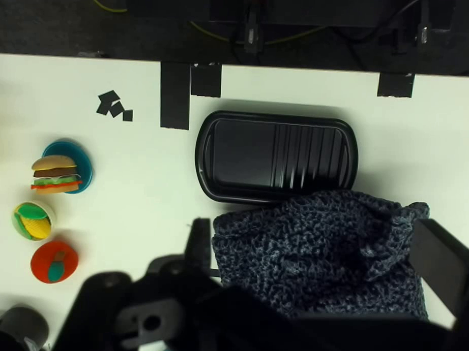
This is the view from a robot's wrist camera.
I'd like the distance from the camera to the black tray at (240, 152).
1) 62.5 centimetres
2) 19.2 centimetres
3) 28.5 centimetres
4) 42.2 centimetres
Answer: 1
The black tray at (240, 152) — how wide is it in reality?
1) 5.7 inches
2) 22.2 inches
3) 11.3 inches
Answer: 1
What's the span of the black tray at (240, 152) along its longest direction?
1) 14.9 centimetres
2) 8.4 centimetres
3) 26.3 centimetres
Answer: 3
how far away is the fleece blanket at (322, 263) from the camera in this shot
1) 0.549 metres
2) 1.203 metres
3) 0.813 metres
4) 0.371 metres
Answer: 1
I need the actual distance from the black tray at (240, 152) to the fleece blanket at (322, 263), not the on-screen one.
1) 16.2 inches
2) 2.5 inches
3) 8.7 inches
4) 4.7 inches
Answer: 3
